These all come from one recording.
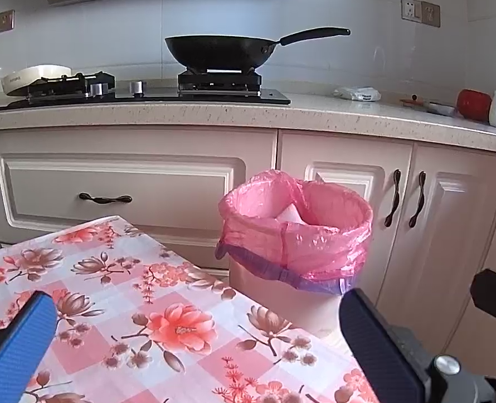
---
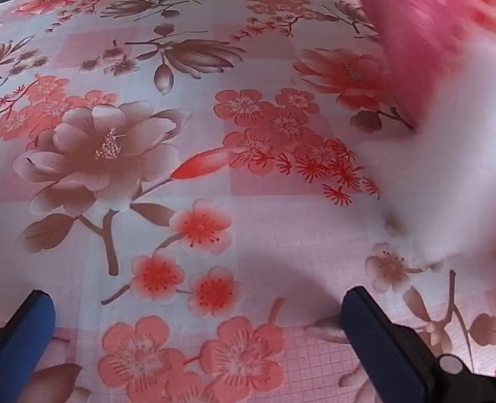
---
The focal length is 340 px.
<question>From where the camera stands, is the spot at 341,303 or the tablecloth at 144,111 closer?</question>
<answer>spot at 341,303</answer>
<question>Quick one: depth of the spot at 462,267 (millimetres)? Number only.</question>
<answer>136</answer>
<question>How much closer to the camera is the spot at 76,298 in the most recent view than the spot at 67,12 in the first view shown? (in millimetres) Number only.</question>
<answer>950</answer>
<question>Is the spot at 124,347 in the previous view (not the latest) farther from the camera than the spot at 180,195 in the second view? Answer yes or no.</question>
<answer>Yes.</answer>
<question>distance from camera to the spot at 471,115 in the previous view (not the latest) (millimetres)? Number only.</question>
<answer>927</answer>
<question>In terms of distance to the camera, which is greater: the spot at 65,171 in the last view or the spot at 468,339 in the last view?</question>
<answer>spot at 65,171 in the last view</answer>
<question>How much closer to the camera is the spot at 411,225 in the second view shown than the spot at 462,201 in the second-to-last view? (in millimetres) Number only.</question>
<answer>570</answer>
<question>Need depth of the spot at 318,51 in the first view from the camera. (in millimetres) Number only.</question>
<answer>1132</answer>
